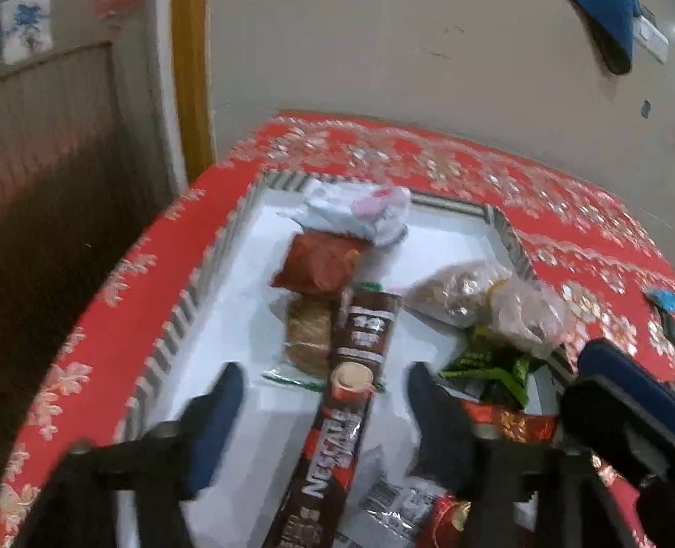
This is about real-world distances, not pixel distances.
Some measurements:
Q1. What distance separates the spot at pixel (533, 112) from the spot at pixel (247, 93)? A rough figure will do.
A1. 0.60 m or so.

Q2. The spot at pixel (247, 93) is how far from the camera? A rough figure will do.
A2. 0.56 m.

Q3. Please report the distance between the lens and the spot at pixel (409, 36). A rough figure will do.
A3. Maybe 0.45 m.

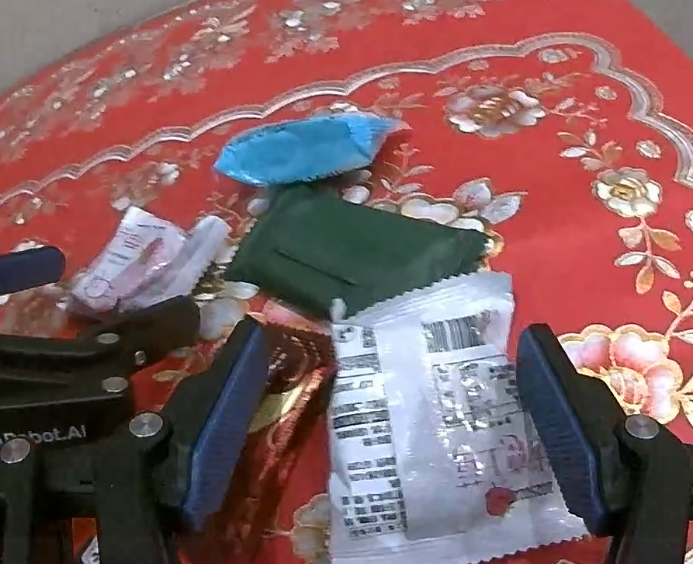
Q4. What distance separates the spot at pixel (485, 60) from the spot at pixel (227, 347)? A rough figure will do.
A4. 0.22 m or so.

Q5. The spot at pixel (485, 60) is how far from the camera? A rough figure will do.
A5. 0.24 m.

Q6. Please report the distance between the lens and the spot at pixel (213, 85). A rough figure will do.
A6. Maybe 0.31 m.

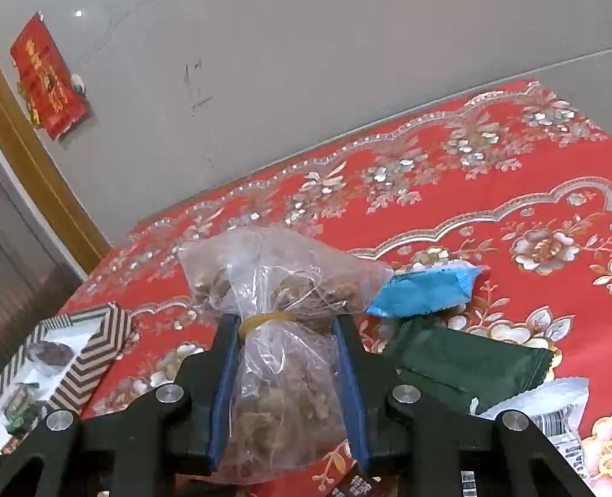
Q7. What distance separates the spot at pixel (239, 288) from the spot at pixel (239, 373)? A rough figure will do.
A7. 0.03 m or so.

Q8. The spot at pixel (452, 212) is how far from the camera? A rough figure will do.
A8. 0.29 m.

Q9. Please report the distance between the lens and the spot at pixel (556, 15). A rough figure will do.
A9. Maybe 0.40 m.

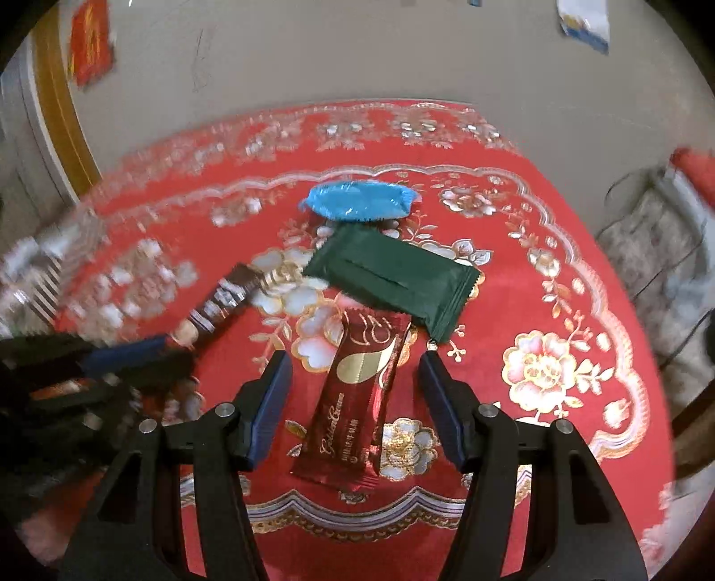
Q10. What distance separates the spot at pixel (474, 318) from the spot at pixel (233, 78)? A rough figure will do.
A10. 0.62 m or so.

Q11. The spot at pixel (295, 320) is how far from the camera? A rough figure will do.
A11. 0.15 m.

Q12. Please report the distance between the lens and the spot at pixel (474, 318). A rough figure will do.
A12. Maybe 0.14 m.

